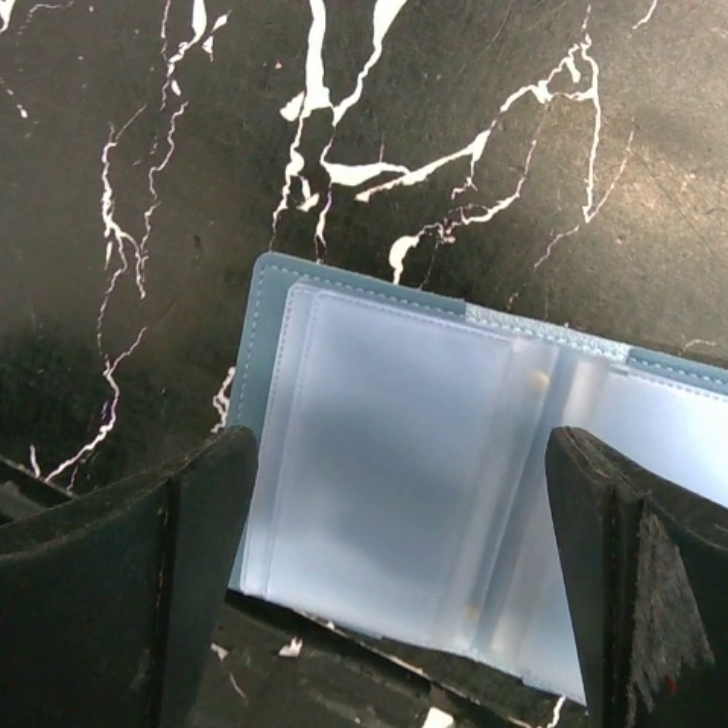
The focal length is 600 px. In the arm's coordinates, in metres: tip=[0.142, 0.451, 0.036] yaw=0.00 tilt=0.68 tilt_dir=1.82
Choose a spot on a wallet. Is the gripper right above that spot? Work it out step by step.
Wallet: at (403, 409)
Going straight down, the gripper lands at: (412, 420)
Offset right in the image ≈ -0.002 m
Offset up in the image ≈ 0.003 m
Image right, in the arm's axes = (cos(yaw), sin(yaw)) = (cos(0.00), sin(0.00)) = (1.000, 0.000)
Image up, in the arm's axes = (-sin(yaw), cos(yaw)) = (0.000, 1.000)
Move = offset right × image right + offset up × image up = -0.002 × (1.000, 0.000) + 0.003 × (0.000, 1.000) = (-0.002, 0.003) m
Goal = tip + move = (0.142, 0.451) + (-0.002, 0.003) = (0.140, 0.454) m
Distance to move = √((-0.002)² + 0.003²) = 0.004 m
Lined up (within 0.02 m)? 0.004 < 0.02, so yes
